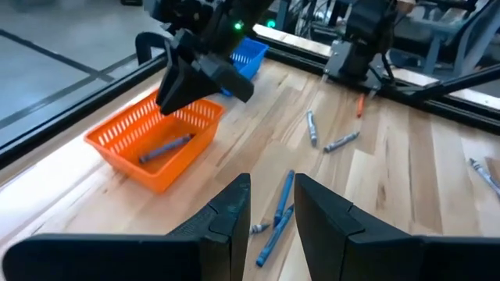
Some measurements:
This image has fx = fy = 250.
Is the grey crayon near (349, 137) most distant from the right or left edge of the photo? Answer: left
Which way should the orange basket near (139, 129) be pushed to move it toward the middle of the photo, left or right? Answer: right
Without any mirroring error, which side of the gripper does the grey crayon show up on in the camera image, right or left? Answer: right
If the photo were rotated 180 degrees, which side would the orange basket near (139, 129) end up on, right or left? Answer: right
